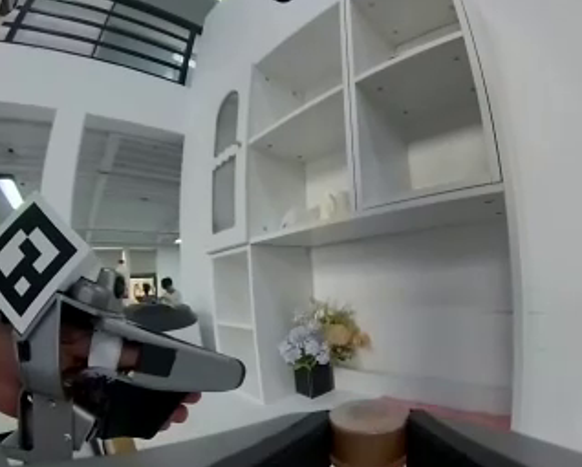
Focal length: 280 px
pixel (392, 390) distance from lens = 67 centimetres
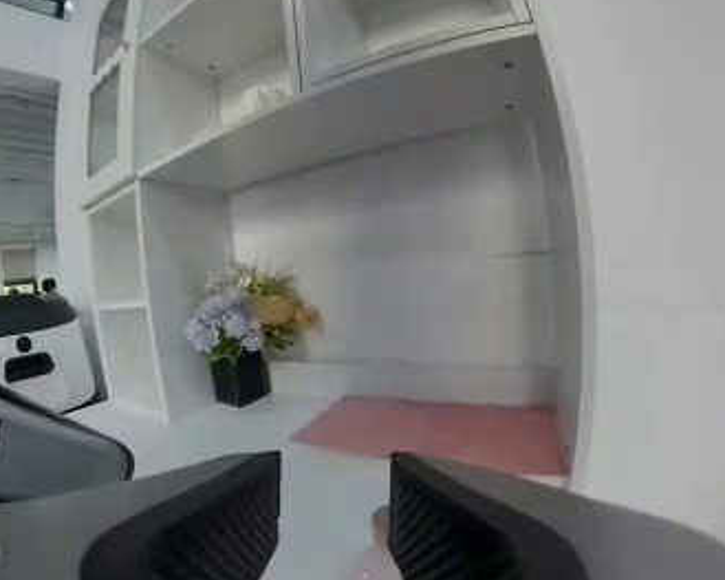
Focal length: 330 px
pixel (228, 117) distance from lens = 74 centimetres
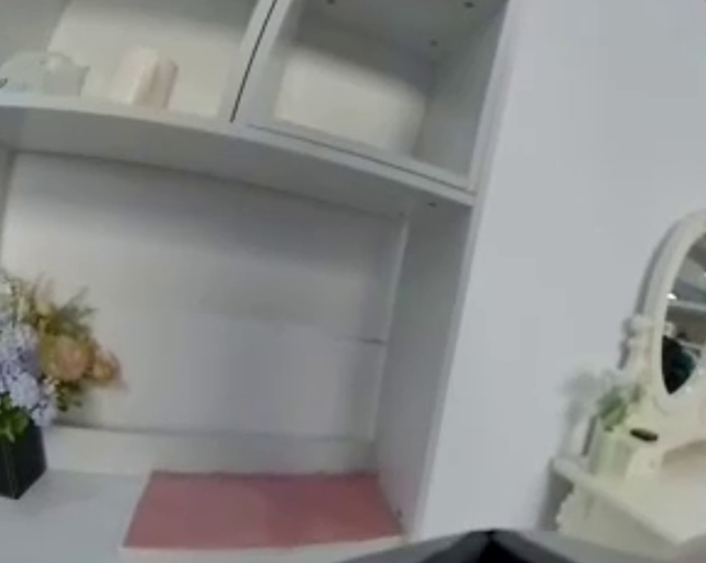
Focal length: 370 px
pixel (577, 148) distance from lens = 76 centimetres
